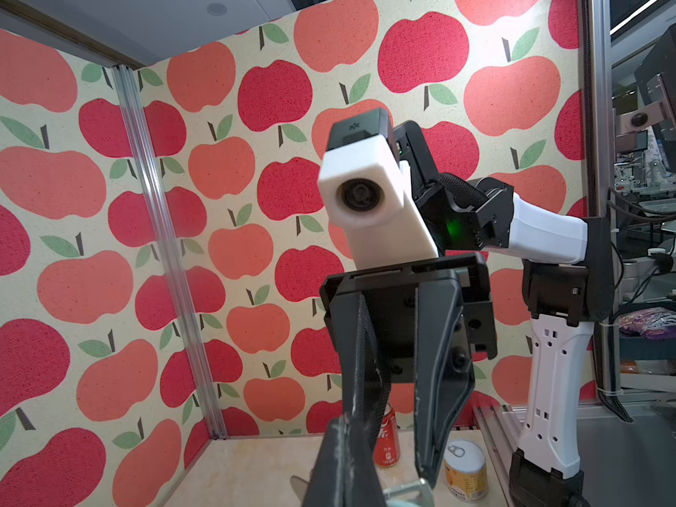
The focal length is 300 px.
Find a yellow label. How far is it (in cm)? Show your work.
Pixel: (467, 484)
Endpoints: (447, 481), (487, 484)
Size in the image = √((487 - 447)² + (484 - 481)²) = 40 px
Real size ≈ 6.9 cm
Depth = focal length · real size / size in the image = 300 · 6.9 / 40 = 51.8 cm
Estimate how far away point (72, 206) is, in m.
0.63
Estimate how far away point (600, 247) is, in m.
0.37
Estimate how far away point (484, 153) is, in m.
0.67
